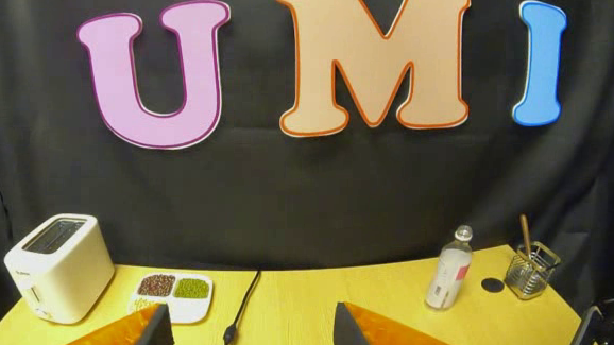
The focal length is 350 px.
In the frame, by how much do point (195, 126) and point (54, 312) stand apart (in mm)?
470

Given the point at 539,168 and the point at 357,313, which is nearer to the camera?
the point at 357,313

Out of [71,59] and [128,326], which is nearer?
[128,326]

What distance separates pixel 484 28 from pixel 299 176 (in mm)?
475

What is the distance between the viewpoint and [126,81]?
52.2 centimetres

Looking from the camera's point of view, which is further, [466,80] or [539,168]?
[539,168]

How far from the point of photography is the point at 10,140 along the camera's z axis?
0.54 metres

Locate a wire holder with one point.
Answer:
[531, 269]

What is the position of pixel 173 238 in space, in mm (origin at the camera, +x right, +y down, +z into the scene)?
(-273, 159, 656)

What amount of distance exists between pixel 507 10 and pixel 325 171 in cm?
51.0

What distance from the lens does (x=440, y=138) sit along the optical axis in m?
0.60

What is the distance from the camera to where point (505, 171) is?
0.65 meters

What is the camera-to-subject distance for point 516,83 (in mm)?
562

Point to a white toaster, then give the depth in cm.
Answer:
(58, 269), 43.2 cm

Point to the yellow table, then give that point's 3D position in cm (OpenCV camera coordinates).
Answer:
[293,323], at (-1.4, 30.2, 54.8)

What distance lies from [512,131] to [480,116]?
0.321 feet

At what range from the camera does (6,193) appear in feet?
1.87

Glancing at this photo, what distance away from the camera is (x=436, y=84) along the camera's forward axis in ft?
1.81

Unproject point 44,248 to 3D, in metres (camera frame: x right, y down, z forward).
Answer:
(-0.453, 0.163, 0.453)

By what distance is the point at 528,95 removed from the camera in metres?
0.57

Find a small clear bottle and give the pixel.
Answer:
[450, 269]
